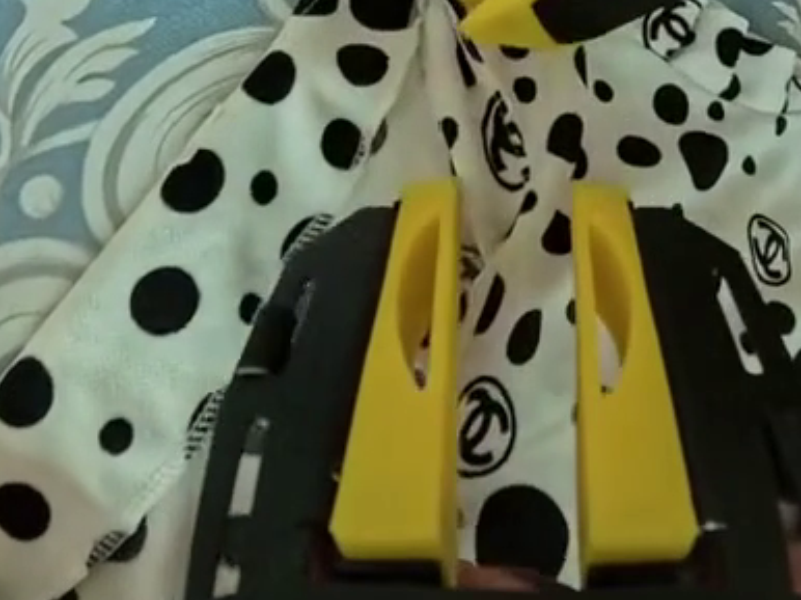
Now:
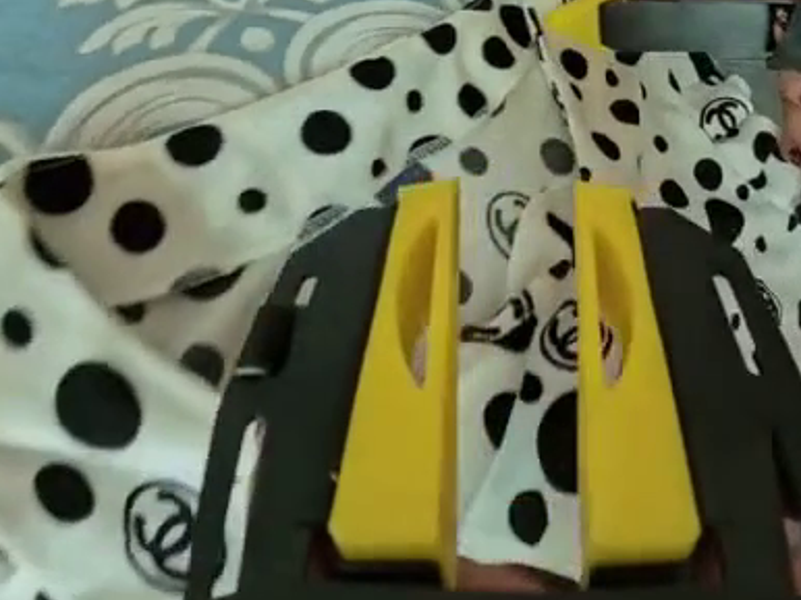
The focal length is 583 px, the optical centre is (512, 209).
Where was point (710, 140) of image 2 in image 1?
[663, 60]
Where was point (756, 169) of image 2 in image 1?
[725, 76]
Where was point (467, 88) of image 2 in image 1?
[334, 127]
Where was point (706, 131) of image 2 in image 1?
[655, 51]
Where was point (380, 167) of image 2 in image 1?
[252, 303]
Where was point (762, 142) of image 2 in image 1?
[727, 40]
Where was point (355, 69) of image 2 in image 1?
[170, 185]
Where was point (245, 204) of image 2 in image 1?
[111, 443]
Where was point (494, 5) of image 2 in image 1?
out of view
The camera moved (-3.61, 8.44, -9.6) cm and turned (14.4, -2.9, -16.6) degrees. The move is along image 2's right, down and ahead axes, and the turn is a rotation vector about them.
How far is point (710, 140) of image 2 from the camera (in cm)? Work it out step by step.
Same point in image 1: (663, 60)
Lens distortion: small
Without the rotation = (663, 60) rotated by (-14.4, 2.9, 16.6) degrees = (706, 259)
Disparity in y = 259 − 140 = 119 px
Pixels from centre = 259 − 209 = 50 px
Depth = (focal length × move down − pixels from centre × move ahead) ÷ disparity = (583 × 8.44 − 50 × (-9.6)) ÷ 119 = (4920.52 − (-480)) ÷ 119 = 5400.52 ÷ 119 = 45.4 cm
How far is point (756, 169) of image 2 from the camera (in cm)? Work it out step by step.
Same point in image 1: (725, 76)
Lens distortion: too large to triangulate
Depth ≈ 45.5 cm
